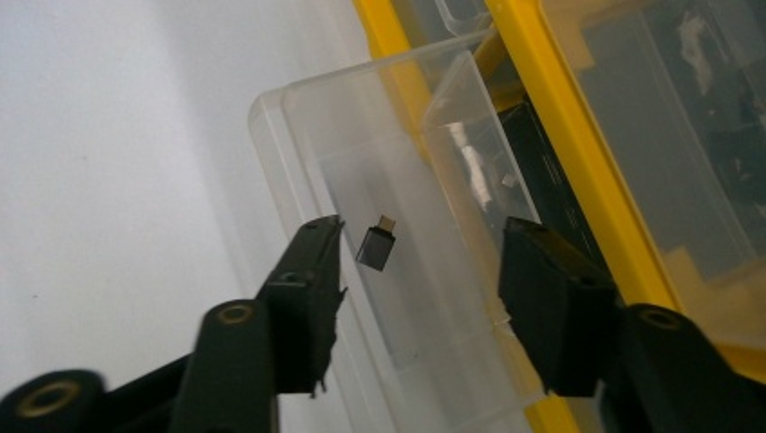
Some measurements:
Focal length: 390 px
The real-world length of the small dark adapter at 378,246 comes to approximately 2.6 centimetres.
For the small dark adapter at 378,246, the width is 1.4 centimetres.
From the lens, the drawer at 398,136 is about 23.6 centimetres away.
